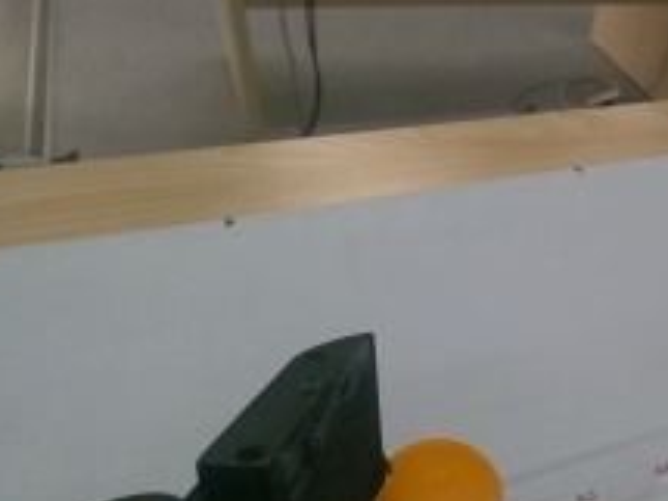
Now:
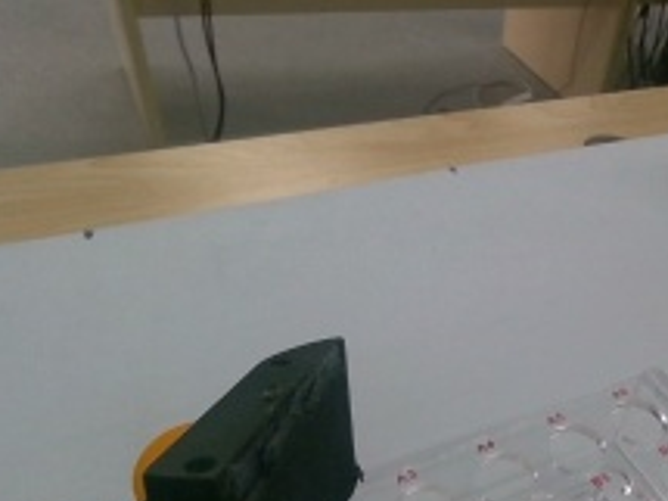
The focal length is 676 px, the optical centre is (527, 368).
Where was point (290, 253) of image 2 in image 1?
[420, 249]
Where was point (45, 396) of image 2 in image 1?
[193, 382]
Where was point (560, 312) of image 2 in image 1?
out of view
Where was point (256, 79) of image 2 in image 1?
[349, 70]
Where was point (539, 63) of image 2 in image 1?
[627, 61]
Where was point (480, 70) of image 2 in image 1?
[567, 66]
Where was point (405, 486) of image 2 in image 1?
out of view
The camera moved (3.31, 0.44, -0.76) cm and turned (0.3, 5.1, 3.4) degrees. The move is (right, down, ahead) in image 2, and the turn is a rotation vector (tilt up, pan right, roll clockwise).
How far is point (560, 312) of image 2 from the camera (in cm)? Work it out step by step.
Same point in image 1: out of view, so can't triangulate
Estimated depth ≈ 34.2 cm
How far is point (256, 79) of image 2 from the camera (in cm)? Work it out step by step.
Same point in image 1: (349, 70)
Lens distortion: small
Corrected for the turn = (349, 70) rotated by (-0.3, -5.1, -3.4) degrees = (265, 79)
Shift in x = 265 - 256 = 9 px, too small to triangulate
Estimated depth ≈ 186.8 cm
